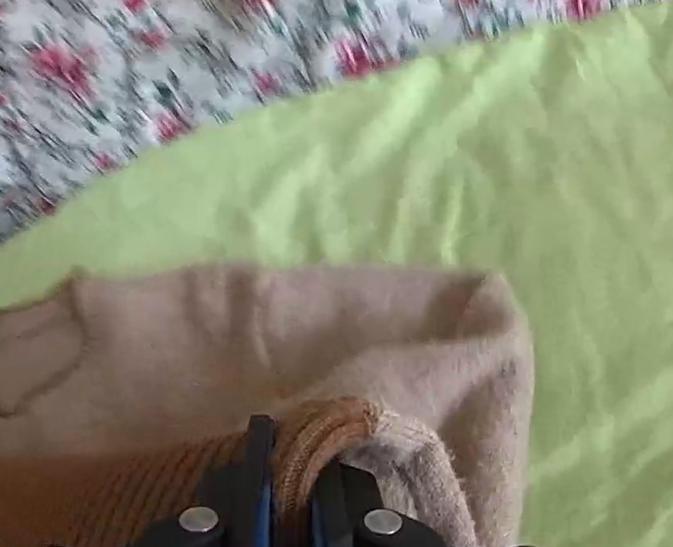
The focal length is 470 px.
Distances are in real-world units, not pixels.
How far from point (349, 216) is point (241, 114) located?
5.10 inches

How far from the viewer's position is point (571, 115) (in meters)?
0.191

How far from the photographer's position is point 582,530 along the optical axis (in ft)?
0.345

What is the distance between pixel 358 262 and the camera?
19.5 cm

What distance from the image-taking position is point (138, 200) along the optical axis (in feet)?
0.937

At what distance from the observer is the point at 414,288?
16.3 centimetres

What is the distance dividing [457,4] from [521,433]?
0.241 meters

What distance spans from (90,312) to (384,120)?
0.181m

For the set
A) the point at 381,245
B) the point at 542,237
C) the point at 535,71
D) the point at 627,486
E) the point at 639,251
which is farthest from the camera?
the point at 535,71

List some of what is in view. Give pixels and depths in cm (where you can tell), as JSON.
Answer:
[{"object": "hem", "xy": [60, 494]}, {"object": "sweater", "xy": [252, 340], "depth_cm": 17.4}]

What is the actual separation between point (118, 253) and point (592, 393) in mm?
255

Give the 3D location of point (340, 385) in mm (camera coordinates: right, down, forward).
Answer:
(1, 31, 128)

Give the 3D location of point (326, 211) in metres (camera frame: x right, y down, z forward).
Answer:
(-0.004, -0.029, 0.220)

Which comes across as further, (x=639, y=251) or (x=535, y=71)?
(x=535, y=71)

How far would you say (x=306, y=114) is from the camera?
26.7 centimetres

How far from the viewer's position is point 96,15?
0.240m

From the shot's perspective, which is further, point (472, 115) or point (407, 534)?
point (472, 115)

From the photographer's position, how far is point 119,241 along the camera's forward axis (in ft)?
0.888
